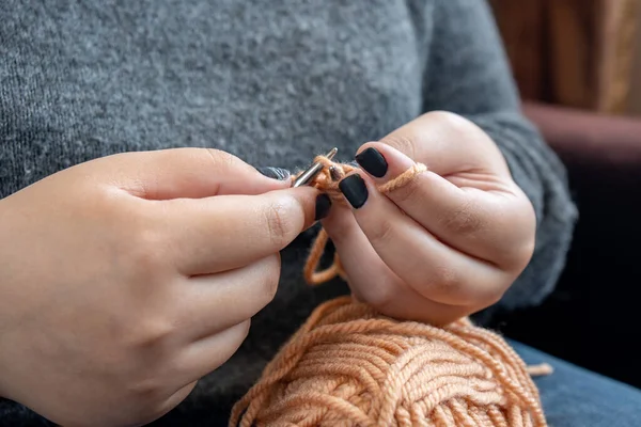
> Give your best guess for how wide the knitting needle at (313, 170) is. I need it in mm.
5 mm
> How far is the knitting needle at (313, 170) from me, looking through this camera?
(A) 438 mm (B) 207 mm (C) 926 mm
A
